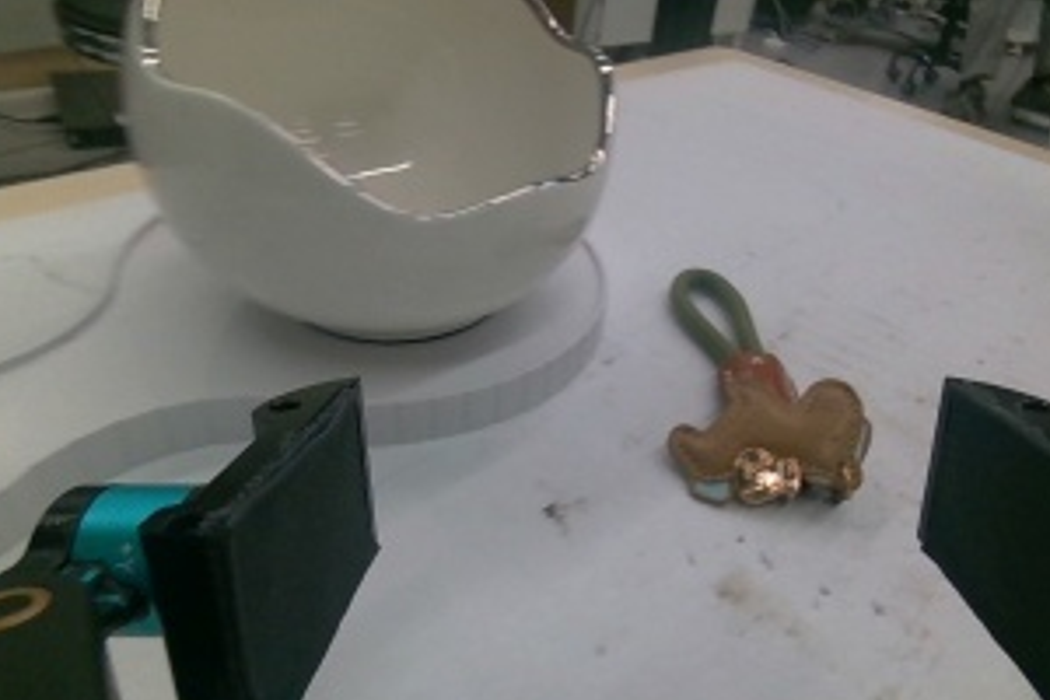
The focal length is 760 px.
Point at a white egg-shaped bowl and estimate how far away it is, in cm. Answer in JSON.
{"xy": [372, 131], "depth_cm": 27.8}
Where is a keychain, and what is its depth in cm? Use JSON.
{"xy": [785, 442], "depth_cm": 22.0}
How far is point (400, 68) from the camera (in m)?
0.27
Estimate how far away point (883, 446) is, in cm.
24.9
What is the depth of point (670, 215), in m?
0.37
